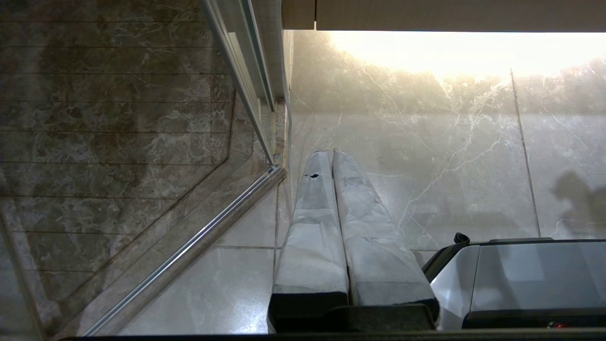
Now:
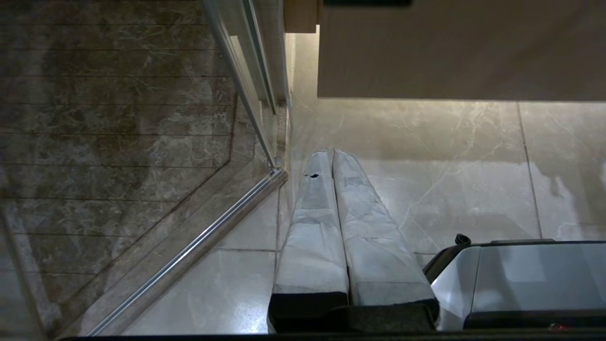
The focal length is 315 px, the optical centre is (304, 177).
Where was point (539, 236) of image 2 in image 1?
[538, 232]
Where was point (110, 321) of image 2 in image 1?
[108, 319]
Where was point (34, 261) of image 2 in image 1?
[32, 259]
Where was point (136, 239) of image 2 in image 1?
[135, 237]
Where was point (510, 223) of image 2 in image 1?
[508, 219]
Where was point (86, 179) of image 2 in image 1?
[84, 177]
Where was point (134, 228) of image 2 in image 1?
[132, 225]
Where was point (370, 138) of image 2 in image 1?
[369, 135]
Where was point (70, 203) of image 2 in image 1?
[68, 201]
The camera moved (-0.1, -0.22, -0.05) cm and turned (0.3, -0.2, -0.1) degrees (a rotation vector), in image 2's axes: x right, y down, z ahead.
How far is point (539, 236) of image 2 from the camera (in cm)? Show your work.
Match in image 1: (538, 232)
Lens distortion: small
With the camera's turn undone = (538, 232) rotated by (-0.3, 0.2, 0.1) degrees = (540, 234)
Disparity in y = 234 - 236 = -2 px, too small to triangulate
Depth ≈ 58.2 cm
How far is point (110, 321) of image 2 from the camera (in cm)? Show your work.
Match in image 1: (108, 319)
Lens distortion: small
With the camera's turn undone = (108, 319) rotated by (-0.3, 0.2, 0.1) degrees = (109, 320)
Disparity in x = 109 - 110 = -1 px, too small to triangulate
Depth ≈ 60.0 cm
